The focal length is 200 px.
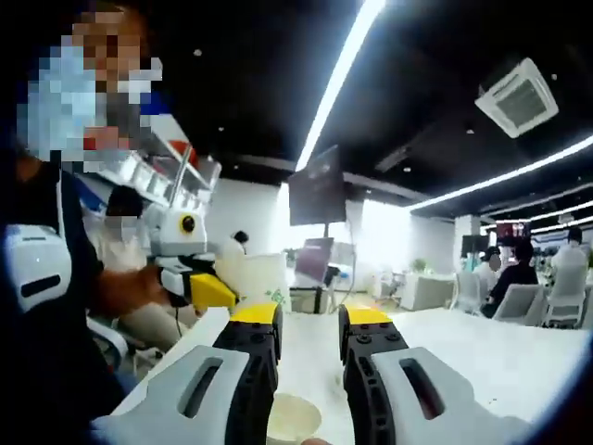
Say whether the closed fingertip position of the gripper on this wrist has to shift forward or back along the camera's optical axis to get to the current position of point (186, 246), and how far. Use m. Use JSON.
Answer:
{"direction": "forward", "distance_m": 0.085}

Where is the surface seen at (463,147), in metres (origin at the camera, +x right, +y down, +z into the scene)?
(2.527, -1.115, 2.323)

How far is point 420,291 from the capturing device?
327.4 cm

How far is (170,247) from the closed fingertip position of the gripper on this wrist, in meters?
0.190

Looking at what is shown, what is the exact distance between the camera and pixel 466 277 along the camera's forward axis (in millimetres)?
1726

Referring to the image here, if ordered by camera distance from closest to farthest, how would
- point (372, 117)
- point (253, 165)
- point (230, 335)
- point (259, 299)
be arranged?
point (230, 335), point (259, 299), point (372, 117), point (253, 165)

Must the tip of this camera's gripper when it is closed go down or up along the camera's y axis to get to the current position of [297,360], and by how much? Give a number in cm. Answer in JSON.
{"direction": "down", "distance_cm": 28.3}

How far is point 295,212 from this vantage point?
1.251 m

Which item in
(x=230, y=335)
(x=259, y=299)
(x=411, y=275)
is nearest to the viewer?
(x=230, y=335)

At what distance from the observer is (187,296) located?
152mm

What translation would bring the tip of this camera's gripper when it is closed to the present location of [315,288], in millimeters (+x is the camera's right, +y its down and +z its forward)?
(18, 277, 726)

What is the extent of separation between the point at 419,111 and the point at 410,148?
95.9 cm

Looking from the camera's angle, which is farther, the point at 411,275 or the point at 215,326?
the point at 411,275

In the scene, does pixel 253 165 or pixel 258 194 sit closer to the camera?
pixel 253 165

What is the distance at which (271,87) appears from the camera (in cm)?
199.7

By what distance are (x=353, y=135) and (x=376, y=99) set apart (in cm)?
93.5

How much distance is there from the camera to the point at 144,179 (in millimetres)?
1283

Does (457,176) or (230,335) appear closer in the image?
(230,335)

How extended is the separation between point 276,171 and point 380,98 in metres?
3.028

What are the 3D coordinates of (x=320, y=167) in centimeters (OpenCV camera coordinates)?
(5.7, -25.1, 98.7)

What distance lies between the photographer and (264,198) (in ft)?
16.015

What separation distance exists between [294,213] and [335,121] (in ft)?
6.619

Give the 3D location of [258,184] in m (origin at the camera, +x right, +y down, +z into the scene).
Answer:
(-1.323, -0.833, 4.934)

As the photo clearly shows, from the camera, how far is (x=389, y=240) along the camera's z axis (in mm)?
5129

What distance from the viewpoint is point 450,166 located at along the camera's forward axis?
2999 millimetres

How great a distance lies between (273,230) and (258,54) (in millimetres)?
3864

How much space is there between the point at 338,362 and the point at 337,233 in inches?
183.07
